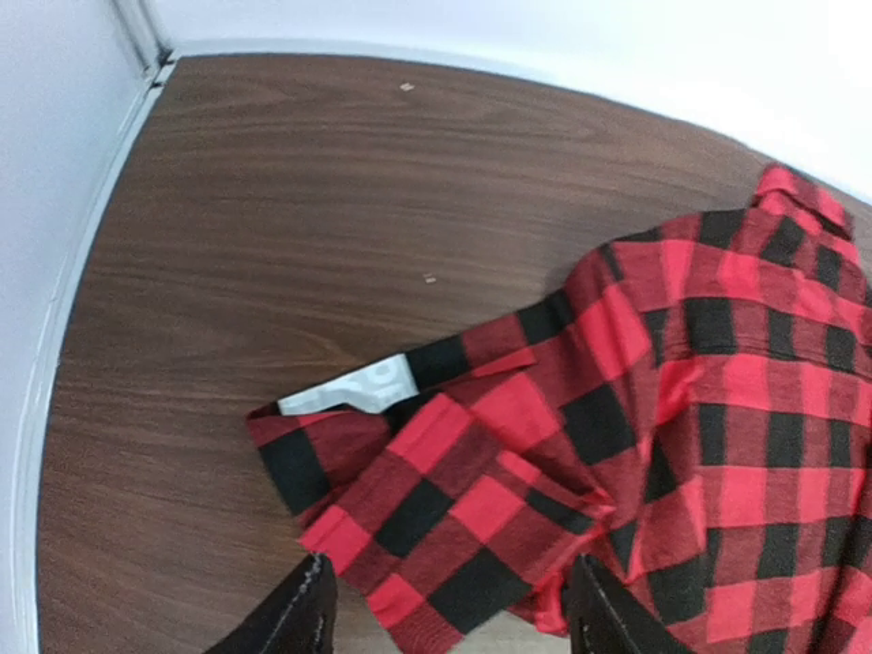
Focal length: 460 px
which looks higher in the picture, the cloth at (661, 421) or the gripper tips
the cloth at (661, 421)
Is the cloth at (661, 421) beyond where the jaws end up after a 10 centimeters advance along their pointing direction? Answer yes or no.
yes
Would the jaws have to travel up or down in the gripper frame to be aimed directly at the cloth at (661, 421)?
down
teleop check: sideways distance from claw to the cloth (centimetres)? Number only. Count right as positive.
+12.6
